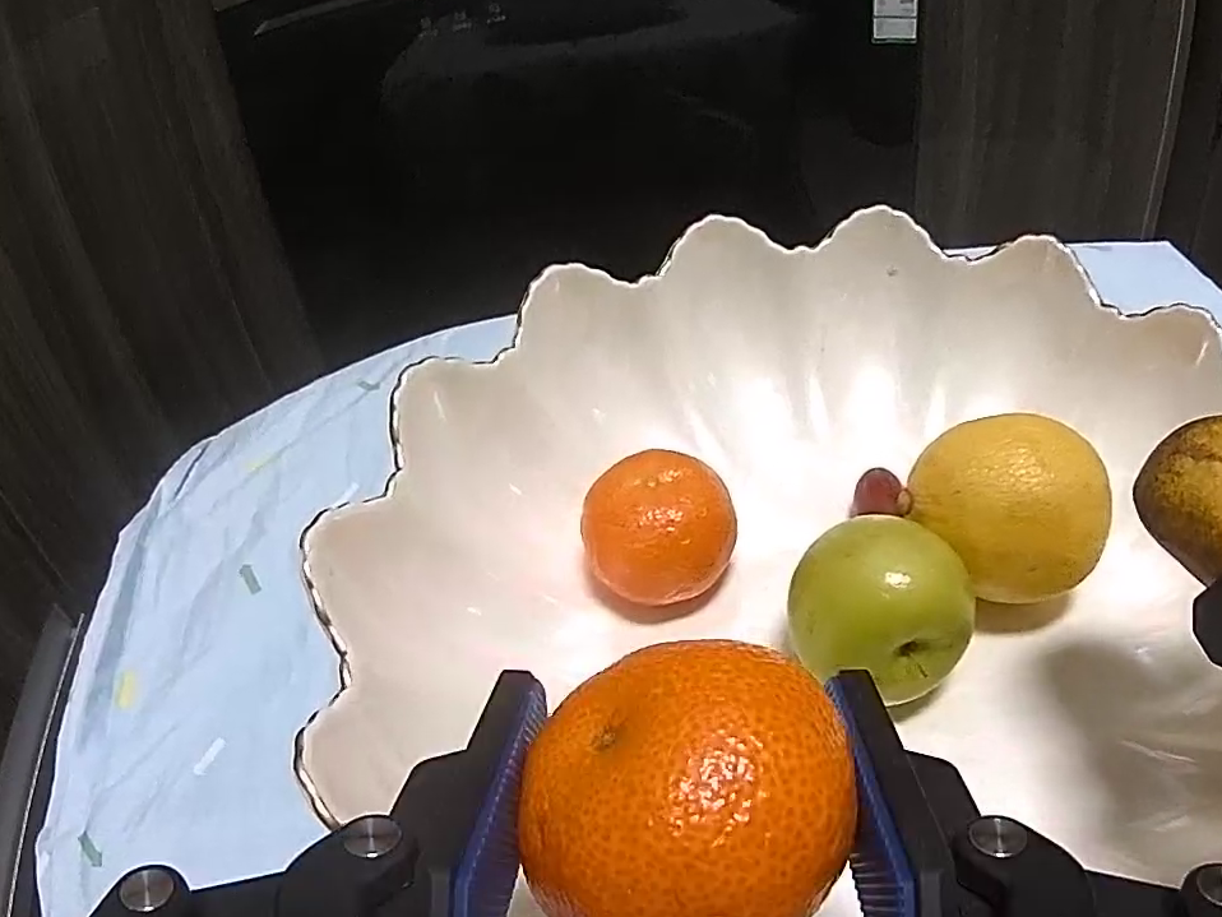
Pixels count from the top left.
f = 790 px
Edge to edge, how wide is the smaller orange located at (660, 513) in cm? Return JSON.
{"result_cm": 4.4}
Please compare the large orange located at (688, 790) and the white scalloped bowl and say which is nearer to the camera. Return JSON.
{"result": "large orange"}
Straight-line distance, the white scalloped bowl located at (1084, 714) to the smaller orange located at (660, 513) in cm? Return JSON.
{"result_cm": 13.4}
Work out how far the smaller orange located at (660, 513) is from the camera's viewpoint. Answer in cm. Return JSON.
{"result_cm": 21.5}
